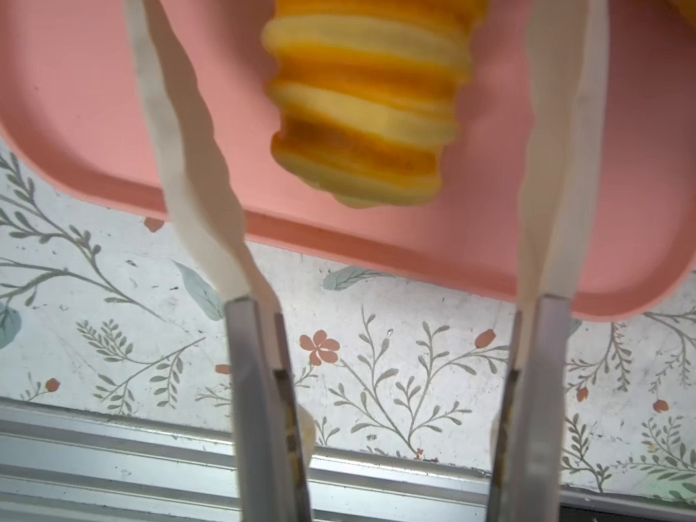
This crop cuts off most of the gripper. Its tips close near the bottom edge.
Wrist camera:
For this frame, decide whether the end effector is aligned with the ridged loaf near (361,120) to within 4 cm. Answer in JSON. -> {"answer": false}
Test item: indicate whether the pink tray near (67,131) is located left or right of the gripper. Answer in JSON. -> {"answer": "left"}
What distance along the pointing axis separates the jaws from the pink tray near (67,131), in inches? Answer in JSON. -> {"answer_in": 3.2}
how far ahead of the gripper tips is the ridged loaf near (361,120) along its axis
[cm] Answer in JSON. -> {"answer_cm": 3.8}
